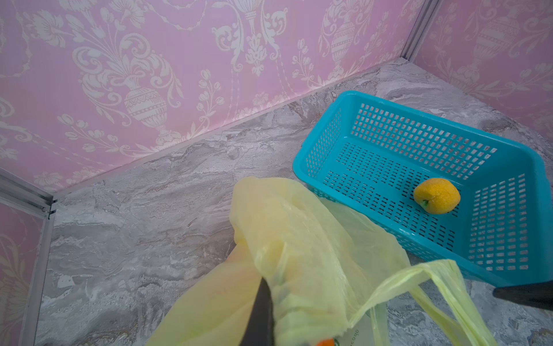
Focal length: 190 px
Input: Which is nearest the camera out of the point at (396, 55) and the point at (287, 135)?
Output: The point at (287, 135)
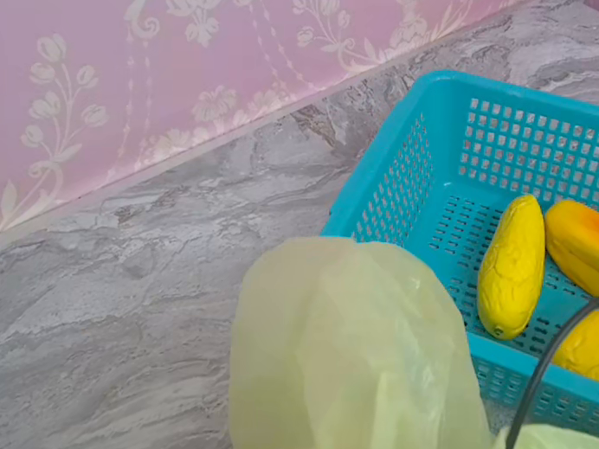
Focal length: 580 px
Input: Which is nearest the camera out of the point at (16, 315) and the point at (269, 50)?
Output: The point at (16, 315)
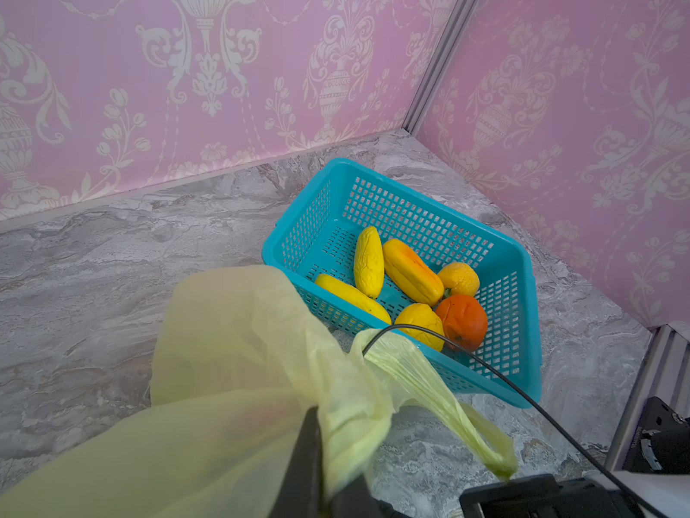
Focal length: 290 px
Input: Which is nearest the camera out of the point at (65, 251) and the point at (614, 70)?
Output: The point at (65, 251)
